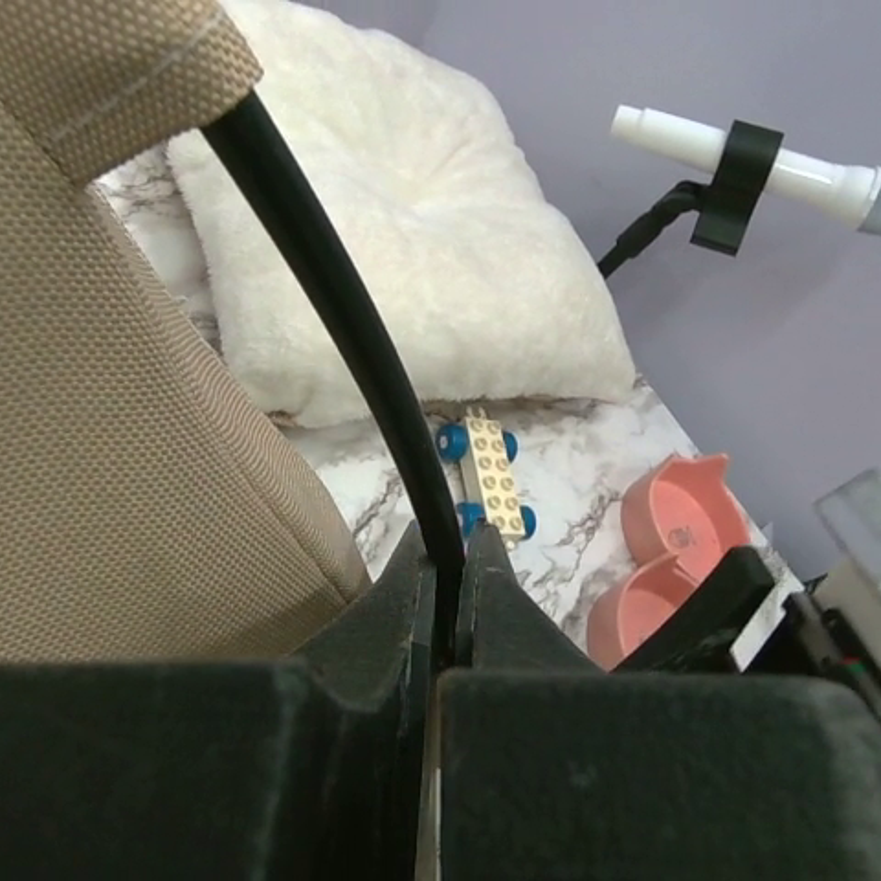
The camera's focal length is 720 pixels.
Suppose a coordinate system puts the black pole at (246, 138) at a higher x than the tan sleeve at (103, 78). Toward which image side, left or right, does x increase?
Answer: right
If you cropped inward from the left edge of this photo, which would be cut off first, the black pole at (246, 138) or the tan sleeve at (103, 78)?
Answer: the tan sleeve
